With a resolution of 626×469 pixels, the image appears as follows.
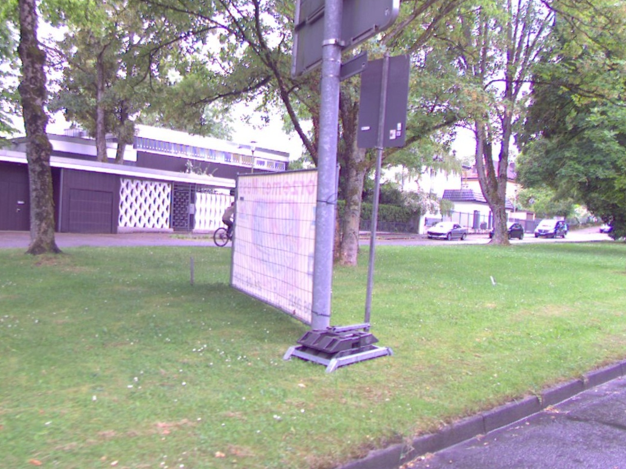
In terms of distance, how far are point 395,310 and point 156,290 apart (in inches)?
134

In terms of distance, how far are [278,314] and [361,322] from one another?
1.14 m

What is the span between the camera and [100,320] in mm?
6499

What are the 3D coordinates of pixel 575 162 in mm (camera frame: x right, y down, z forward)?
(10887, -2944, 27797)

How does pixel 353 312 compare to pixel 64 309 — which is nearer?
pixel 64 309

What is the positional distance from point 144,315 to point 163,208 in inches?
987

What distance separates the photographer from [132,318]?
22.2ft

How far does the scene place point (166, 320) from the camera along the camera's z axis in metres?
6.66

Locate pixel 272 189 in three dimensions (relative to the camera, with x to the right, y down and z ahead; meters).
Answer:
(-0.57, -0.59, 8.21)

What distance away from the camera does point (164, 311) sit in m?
7.19

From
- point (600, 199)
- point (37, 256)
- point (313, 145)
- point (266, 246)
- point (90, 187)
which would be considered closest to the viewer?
point (266, 246)

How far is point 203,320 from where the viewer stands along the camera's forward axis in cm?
696

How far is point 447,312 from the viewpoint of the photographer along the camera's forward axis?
28.8 ft

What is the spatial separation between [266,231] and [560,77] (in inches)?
376

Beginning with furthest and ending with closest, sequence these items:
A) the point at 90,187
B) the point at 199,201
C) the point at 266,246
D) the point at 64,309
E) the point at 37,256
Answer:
1. the point at 199,201
2. the point at 90,187
3. the point at 37,256
4. the point at 266,246
5. the point at 64,309

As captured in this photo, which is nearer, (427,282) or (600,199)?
(427,282)

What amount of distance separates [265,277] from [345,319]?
1471 mm

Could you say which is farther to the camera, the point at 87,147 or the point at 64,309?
the point at 87,147

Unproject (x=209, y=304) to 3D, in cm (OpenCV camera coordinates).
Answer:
(-139, 90, 794)

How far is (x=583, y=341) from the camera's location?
7770 mm

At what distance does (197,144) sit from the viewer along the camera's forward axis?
40726 mm

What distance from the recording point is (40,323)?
6139 millimetres

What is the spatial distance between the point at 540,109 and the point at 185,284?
95.1 ft
